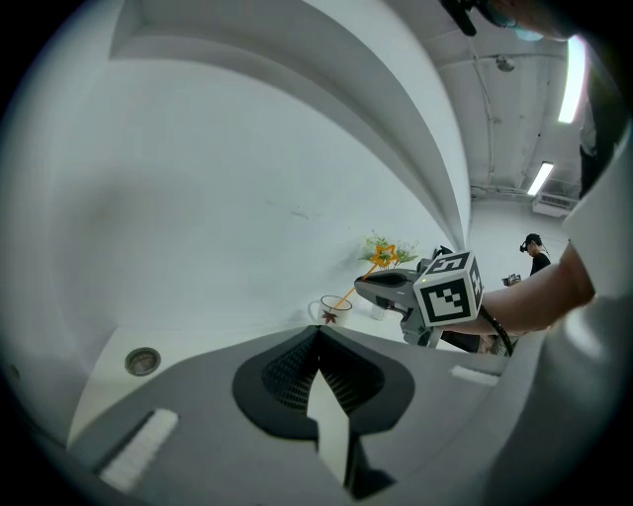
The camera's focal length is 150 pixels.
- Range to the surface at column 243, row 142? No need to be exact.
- 24 centimeters
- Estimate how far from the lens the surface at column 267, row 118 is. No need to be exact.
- 25 centimeters
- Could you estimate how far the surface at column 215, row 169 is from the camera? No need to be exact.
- 22 centimeters
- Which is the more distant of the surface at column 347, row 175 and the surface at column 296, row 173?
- the surface at column 347, row 175
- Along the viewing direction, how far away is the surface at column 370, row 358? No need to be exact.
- 6 centimeters
